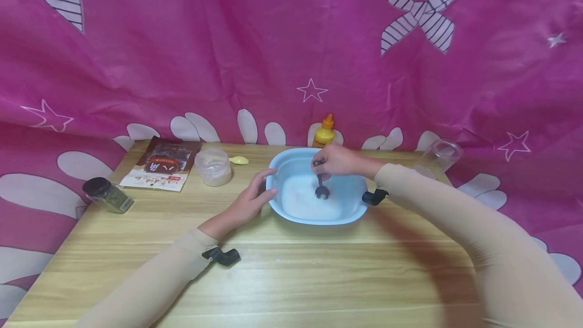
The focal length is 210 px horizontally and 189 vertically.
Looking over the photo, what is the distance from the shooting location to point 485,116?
51.8 centimetres

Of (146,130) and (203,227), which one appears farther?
(146,130)

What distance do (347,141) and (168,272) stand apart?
0.606 m

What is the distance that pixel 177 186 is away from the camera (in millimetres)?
562

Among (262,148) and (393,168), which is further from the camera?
(262,148)

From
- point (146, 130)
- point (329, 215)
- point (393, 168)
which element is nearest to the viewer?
point (393, 168)

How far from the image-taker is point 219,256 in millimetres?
433

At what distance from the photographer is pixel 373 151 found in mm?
758

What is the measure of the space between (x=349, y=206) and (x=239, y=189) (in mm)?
309

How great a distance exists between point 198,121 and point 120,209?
1.000ft

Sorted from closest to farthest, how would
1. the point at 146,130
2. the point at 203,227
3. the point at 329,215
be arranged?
the point at 203,227, the point at 329,215, the point at 146,130

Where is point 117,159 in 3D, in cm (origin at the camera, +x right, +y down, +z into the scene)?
(-50.4, -1.3, 59.4)

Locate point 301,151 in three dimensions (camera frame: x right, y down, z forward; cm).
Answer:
(1.1, -4.0, 59.9)

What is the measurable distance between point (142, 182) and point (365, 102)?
60.9 centimetres

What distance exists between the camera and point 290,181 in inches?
24.14

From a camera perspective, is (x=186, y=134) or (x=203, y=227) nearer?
(x=203, y=227)

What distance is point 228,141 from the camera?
0.699 m

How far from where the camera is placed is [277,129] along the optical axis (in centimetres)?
66.6

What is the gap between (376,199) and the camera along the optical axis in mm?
448

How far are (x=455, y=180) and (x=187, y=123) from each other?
33.43 inches

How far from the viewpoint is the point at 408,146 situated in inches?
28.86

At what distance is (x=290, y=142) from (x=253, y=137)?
0.410 feet

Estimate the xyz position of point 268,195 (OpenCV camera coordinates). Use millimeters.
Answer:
(-65, 76, 469)
